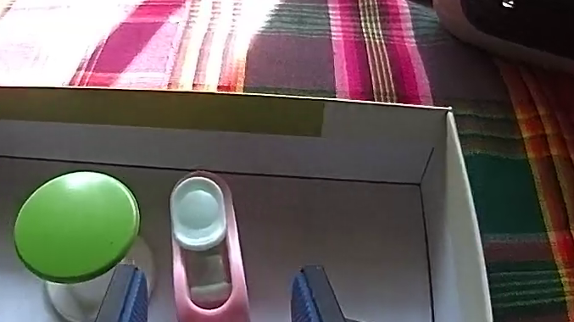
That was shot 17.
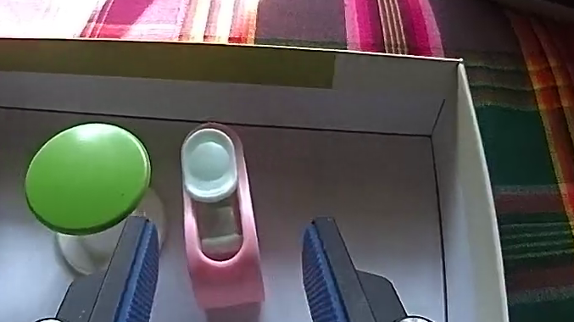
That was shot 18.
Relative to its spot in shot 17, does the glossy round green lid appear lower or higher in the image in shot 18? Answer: higher
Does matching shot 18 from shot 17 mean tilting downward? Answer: yes
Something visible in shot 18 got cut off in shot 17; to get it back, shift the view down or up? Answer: down
